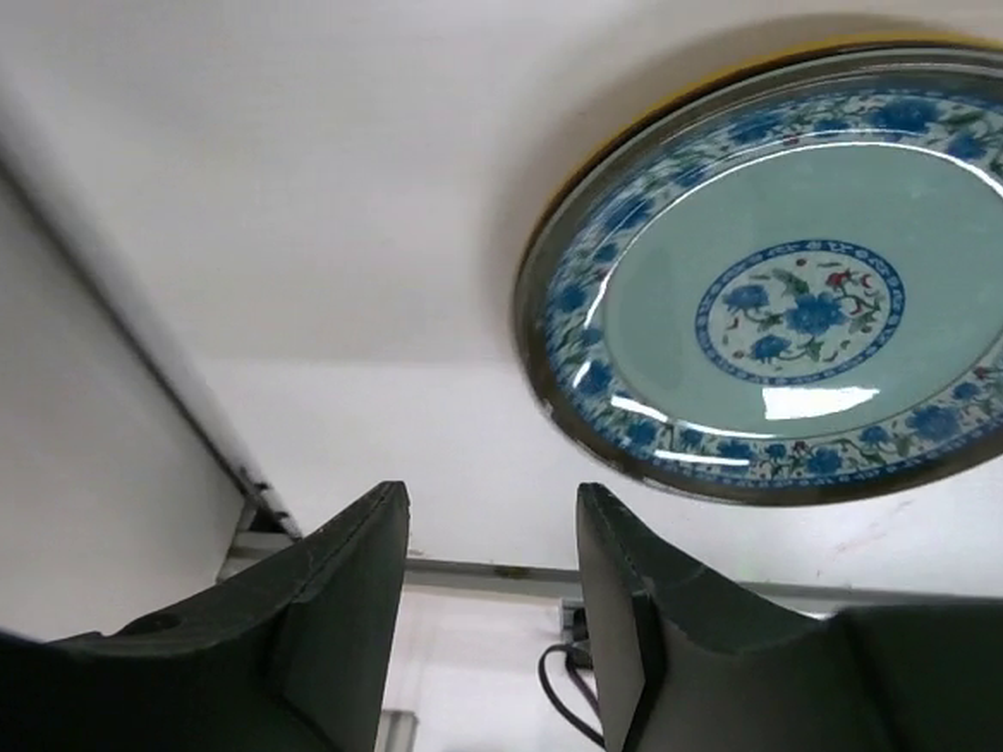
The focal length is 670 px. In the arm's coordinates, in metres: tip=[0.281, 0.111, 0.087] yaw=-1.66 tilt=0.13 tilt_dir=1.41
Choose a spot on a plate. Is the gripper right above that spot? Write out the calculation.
Plate: pixel (789, 299)
Spot straight below the gripper: (516, 327)
Offset right in the picture ≈ 0.072 m
Offset up in the picture ≈ 0.007 m
Picture right, in the arm's axes = (cos(yaw), sin(yaw)) = (cos(-1.66), sin(-1.66)) = (-0.089, -0.996)
Picture up, in the arm's axes = (-sin(yaw), cos(yaw)) = (0.996, -0.089)
Move = offset right × picture right + offset up × picture up = 0.072 × (-0.089, -0.996) + 0.007 × (0.996, -0.089) = (0.001, -0.072) m
Goal = tip + move = (0.281, 0.111) + (0.001, -0.072) = (0.282, 0.039) m
Distance to move = √(0.001² + (-0.072)²) = 0.072 m
Lined up (within 0.02 m)? 0.072 ≥ 0.02, so no
